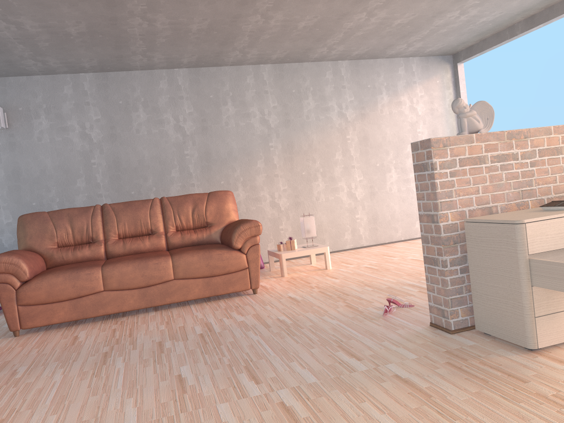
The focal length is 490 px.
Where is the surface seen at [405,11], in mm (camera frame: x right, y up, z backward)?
(1206, 1953, -4765)

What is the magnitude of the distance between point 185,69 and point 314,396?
4.69m

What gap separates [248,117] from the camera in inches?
238

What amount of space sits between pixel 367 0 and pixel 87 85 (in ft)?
10.6

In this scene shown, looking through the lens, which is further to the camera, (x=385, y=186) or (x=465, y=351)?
(x=385, y=186)

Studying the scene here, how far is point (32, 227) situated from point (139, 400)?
9.40 feet

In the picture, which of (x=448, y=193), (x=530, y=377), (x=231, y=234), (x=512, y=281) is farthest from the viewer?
(x=231, y=234)

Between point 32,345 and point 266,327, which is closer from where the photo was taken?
point 266,327

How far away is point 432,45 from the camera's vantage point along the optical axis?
6.19 metres

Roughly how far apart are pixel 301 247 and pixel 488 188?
2907 millimetres

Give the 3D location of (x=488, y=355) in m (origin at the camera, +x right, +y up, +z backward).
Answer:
(0.96, -0.67, -2.27)

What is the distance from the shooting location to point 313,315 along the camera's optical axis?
11.0 ft

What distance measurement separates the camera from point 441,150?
2603mm

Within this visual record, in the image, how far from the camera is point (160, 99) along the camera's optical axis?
5750 millimetres

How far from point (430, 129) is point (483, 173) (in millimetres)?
4264

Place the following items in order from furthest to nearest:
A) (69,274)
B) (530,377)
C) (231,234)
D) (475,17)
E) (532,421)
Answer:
(475,17) → (231,234) → (69,274) → (530,377) → (532,421)

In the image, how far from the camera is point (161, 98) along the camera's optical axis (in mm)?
5752

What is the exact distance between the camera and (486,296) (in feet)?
8.14

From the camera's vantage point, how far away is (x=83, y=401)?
2.31 metres

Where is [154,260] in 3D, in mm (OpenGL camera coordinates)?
(-1063, -411, -4071)

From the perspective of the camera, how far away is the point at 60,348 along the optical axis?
331 cm

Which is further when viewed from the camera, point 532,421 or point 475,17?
point 475,17

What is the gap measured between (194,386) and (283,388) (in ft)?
1.47
